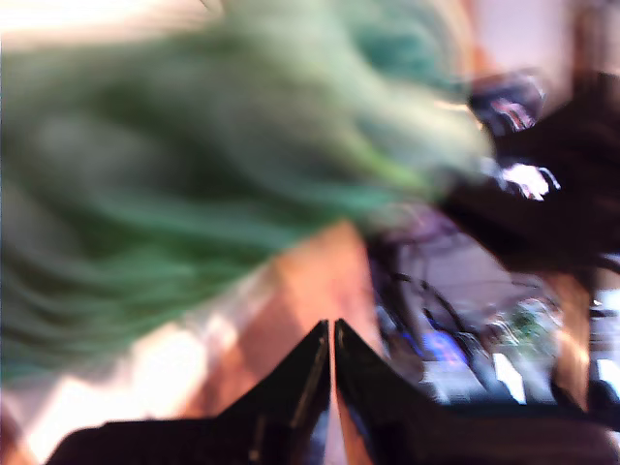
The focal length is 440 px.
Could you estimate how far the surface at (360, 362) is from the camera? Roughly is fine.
The range from the camera to the surface at (360, 362) is 0.10 m.
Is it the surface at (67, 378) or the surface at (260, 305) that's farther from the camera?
Between the surface at (260, 305) and the surface at (67, 378), the one that lies farther from the camera is the surface at (260, 305).
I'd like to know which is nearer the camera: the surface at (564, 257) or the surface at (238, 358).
Checking the surface at (564, 257) against the surface at (238, 358), the one with less depth is the surface at (564, 257).
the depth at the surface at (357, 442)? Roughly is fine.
In this image, the depth of the surface at (357, 442) is roughly 0.09 m.
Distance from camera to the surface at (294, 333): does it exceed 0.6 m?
no
